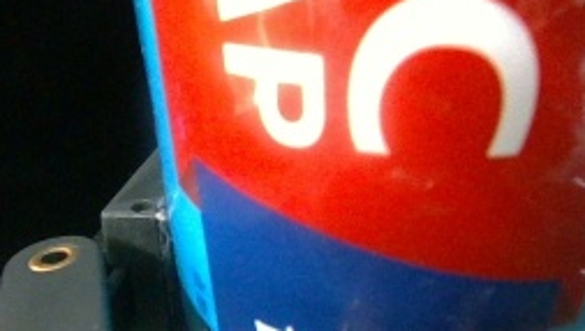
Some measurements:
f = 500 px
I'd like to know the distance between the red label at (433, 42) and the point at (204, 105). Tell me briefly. It's about 22 mm.
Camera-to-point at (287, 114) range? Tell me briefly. 42 mm.
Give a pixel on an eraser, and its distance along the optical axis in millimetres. The camera can't see the eraser from here.
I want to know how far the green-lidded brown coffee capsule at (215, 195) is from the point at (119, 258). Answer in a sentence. I can't tell, because I don't see any green-lidded brown coffee capsule.
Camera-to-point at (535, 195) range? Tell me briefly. Looks like 43 mm.
